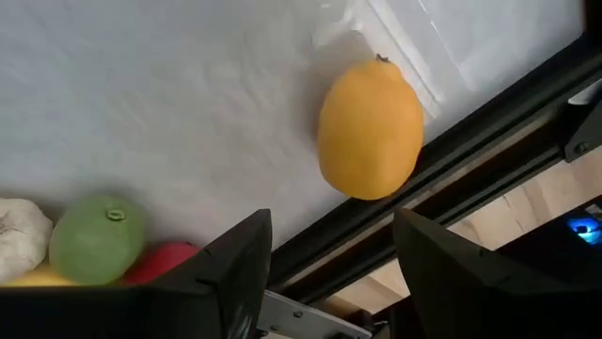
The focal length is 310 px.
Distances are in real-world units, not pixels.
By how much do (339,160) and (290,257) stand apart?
124 mm

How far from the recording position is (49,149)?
0.166 metres

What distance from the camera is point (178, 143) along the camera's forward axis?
0.178 m

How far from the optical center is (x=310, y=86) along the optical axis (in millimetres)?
169

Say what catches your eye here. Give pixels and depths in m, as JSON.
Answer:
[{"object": "fruit", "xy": [369, 129], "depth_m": 0.142}]

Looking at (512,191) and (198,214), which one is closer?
(198,214)

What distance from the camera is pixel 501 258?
0.226 ft

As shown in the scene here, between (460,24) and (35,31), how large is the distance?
20.3cm

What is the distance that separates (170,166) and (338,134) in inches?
4.16

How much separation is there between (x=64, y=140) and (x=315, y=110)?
140 millimetres

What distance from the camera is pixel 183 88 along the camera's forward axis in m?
0.158

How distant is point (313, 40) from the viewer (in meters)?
0.154

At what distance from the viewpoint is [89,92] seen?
0.151 meters

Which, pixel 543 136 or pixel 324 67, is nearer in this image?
pixel 324 67

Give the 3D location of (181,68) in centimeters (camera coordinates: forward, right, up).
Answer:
(15.2, -6.2, 5.1)

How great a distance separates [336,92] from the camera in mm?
153

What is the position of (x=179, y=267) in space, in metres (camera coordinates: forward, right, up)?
(0.066, -0.027, -0.021)
